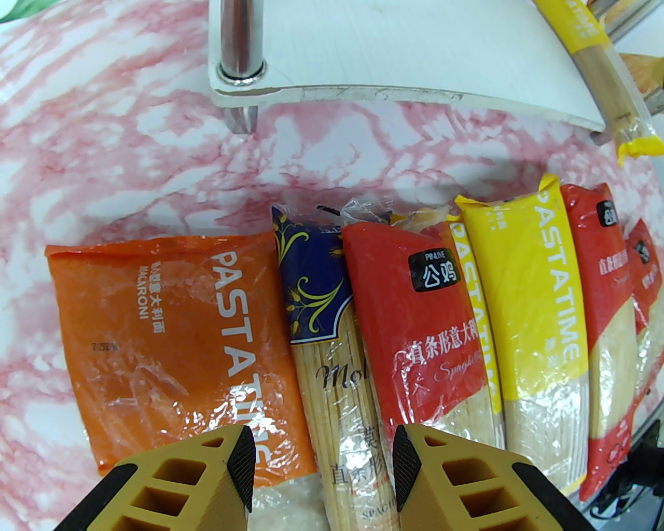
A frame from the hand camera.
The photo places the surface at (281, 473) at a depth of 17.0 cm.
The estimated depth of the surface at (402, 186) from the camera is 25.9 cm.
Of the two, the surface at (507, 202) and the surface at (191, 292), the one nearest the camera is the surface at (191, 292).
